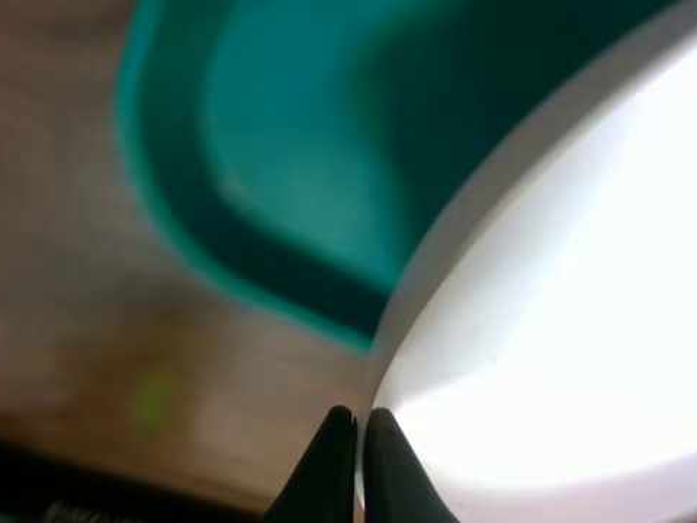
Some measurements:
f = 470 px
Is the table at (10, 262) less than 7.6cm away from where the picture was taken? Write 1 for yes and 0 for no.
0
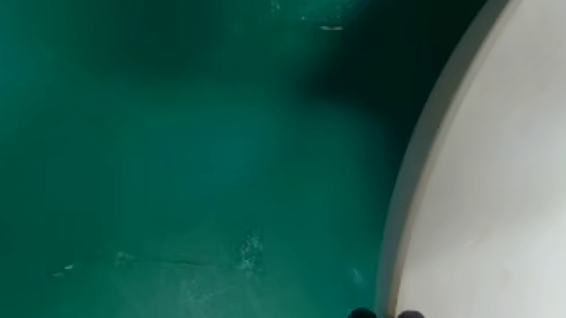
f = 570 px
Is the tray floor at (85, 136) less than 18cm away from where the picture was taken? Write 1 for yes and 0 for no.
1
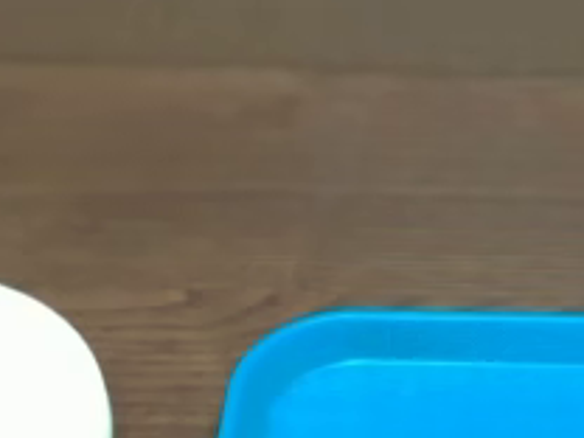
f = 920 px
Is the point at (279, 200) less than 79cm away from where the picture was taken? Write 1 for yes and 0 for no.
1
